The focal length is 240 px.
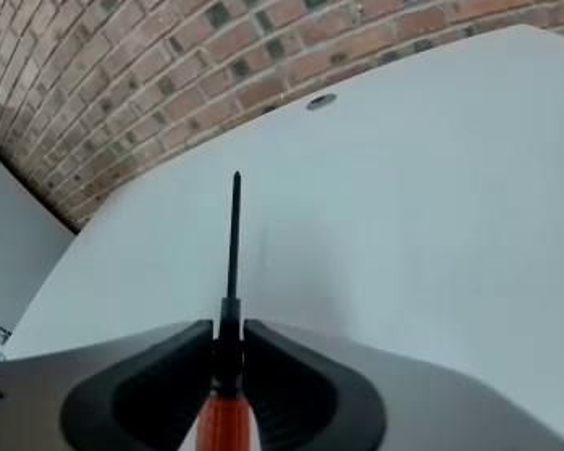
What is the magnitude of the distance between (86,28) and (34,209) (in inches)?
30.05

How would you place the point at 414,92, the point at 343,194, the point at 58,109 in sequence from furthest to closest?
the point at 58,109 → the point at 414,92 → the point at 343,194

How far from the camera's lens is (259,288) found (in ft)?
0.75

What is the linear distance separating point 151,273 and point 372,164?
1.062 ft

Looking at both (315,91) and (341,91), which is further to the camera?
(315,91)

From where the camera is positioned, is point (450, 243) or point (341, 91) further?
point (341, 91)

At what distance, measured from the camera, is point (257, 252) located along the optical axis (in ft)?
0.86

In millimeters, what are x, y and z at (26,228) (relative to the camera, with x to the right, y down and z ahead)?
(-974, 41, 627)

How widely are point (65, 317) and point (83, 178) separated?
1.945ft

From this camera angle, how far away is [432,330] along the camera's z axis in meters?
0.15

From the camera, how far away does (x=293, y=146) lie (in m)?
0.37

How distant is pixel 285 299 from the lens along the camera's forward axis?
0.691ft

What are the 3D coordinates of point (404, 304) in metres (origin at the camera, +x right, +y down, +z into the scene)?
(0.088, 0.056, 0.169)

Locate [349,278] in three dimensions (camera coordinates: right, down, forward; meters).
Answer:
(0.055, 0.043, 0.200)

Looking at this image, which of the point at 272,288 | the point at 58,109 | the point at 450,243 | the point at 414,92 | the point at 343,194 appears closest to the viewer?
the point at 450,243

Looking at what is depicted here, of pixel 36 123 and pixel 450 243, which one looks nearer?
pixel 450 243

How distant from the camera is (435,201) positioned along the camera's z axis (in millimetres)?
208

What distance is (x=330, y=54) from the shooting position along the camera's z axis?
429 mm

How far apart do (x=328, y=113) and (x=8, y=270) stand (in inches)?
44.23

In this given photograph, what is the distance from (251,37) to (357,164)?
1.158 feet

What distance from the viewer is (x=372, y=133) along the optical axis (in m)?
0.31

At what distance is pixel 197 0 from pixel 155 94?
0.24 metres

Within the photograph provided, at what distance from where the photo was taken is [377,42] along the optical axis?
407 mm
